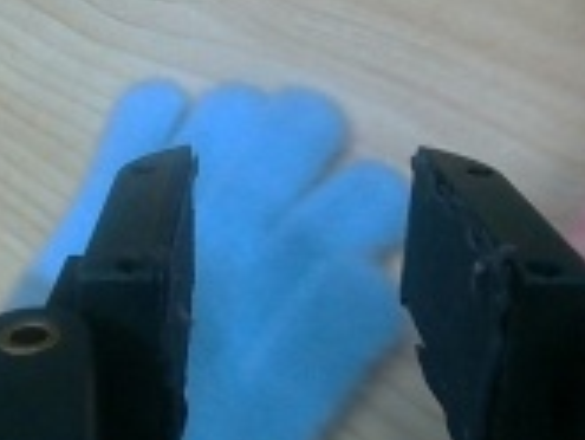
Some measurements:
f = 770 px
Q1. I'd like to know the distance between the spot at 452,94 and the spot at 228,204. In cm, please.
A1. Around 6.1 cm.

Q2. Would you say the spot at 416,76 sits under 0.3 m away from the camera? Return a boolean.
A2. True

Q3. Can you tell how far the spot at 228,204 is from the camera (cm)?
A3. I'd say 17.2 cm.

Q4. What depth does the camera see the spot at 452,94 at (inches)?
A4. That's 7.4 in.

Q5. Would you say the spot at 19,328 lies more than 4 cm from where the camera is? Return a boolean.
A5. True

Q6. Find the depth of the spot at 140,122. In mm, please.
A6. Close to 187 mm.

